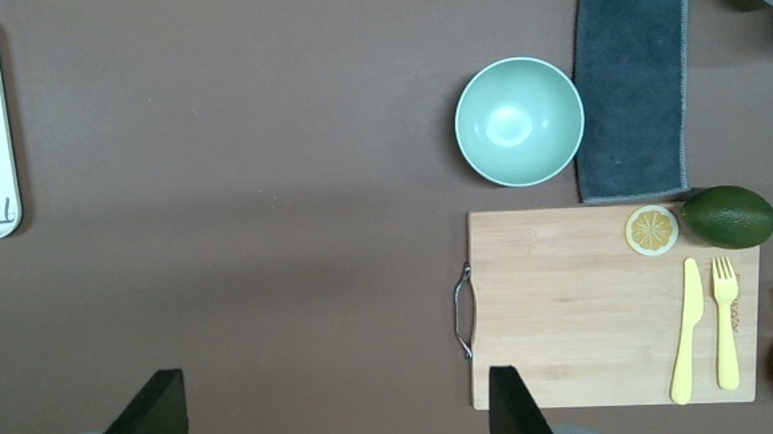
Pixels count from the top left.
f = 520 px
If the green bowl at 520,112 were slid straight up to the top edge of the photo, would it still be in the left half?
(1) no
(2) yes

1

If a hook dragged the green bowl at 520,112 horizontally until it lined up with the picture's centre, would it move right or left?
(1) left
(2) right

1

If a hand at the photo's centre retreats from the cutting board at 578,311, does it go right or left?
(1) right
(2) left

2

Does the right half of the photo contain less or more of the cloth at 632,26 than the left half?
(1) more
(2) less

1

